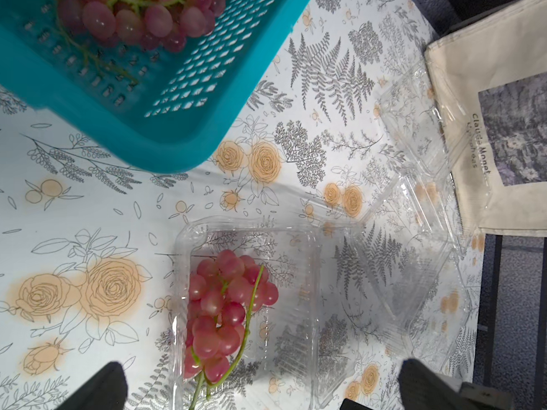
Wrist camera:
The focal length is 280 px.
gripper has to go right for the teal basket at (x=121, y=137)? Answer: No
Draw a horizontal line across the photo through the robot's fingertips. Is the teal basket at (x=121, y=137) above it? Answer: Yes
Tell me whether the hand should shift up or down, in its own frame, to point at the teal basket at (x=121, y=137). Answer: Up
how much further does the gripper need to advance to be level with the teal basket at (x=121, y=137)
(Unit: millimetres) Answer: 59 millimetres
